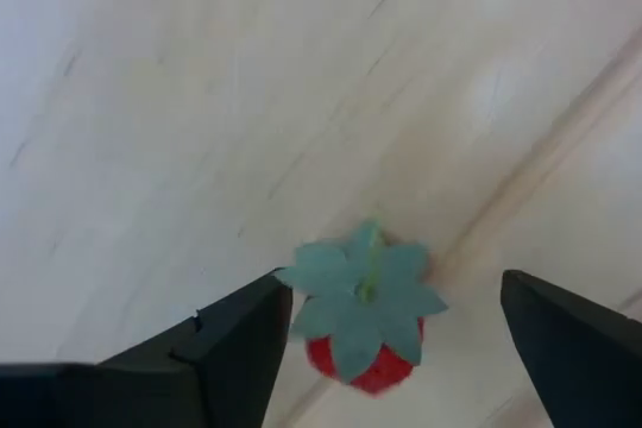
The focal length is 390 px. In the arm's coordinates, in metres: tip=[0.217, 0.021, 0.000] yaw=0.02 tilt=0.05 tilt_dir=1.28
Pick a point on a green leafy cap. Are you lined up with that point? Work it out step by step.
Green leafy cap: at (363, 312)
Where the gripper would land: (399, 284)
Offset right in the image ≈ -0.010 m
Offset up in the image ≈ -0.002 m
Image right, in the arm's axes = (cos(yaw), sin(yaw)) = (cos(0.02), sin(0.02)) = (1.000, 0.020)
Image up, in the arm's axes = (-sin(yaw), cos(yaw)) = (-0.020, 1.000)
Move = offset right * image right + offset up * image up = -0.010 * (1.000, 0.020) + (-0.002) * (-0.020, 1.000) = (-0.010, -0.002) m
Target = tip + move = (0.217, 0.021) + (-0.010, -0.002) = (0.207, 0.019) m
Length of the move = sqrt((-0.010)^2 + (-0.002)^2) = 0.010 m
Lined up (within 0.02 m)? 0.010 < 0.02, so yes
